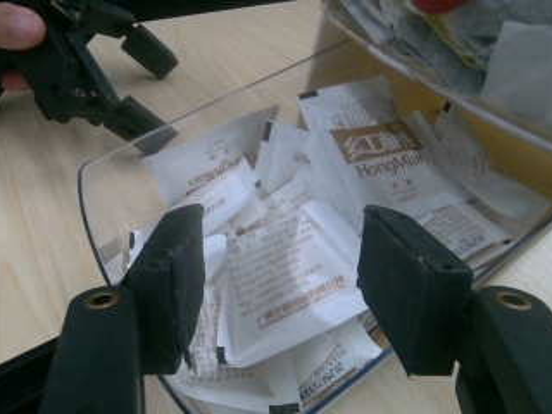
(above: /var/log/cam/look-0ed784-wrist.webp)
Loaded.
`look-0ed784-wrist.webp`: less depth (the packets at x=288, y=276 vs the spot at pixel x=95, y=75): the packets at x=288, y=276
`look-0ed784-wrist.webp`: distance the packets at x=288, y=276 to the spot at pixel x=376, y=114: 9.9cm
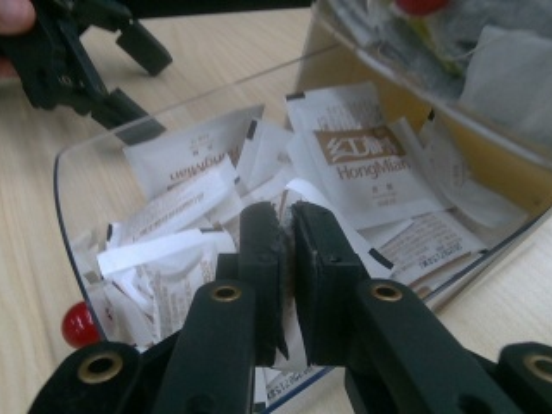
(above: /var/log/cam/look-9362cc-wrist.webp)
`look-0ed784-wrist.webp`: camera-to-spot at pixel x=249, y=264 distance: 12.8cm
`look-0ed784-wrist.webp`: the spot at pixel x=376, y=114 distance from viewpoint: 18.7cm
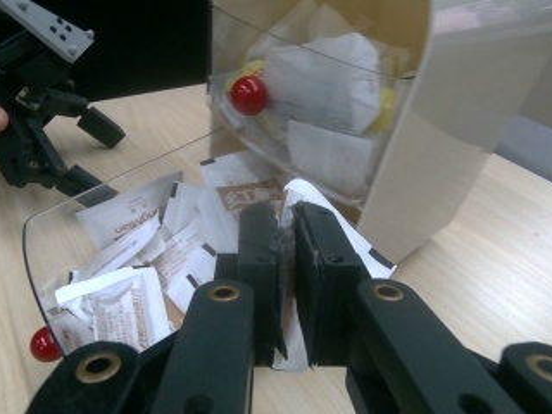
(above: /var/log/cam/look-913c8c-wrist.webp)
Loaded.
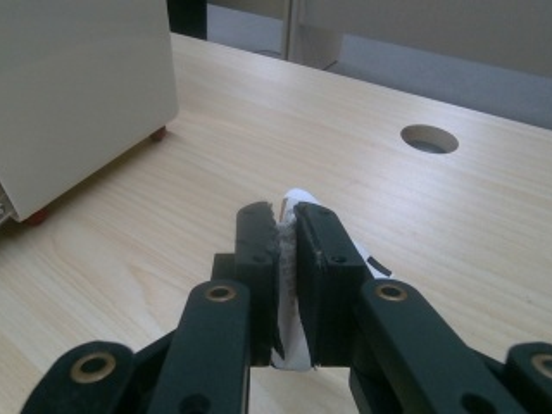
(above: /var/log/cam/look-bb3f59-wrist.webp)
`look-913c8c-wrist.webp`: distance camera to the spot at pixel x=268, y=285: 7.8cm
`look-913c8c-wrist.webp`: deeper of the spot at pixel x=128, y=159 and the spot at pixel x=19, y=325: the spot at pixel x=128, y=159
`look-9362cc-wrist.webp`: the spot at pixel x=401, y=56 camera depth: 13.0cm
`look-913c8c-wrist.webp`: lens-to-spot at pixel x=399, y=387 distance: 5.5cm
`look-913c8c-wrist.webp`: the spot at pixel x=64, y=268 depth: 22.6cm
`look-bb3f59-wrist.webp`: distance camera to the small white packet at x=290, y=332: 9.3cm
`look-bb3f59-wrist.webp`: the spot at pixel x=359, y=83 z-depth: 42.4cm
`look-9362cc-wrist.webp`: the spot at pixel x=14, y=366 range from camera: 14.3cm
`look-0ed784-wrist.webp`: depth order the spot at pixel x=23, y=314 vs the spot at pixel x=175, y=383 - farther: the spot at pixel x=23, y=314
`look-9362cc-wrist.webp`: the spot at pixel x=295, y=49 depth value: 37.9cm
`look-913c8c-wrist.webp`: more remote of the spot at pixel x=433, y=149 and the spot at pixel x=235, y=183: the spot at pixel x=235, y=183
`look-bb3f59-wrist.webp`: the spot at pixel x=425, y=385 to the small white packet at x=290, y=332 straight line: 4.7cm
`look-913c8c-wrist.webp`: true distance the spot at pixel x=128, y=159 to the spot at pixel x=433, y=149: 27.4cm
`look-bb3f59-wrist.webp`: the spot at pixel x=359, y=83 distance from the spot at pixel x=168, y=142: 22.9cm
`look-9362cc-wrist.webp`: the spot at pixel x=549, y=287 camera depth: 22.8cm
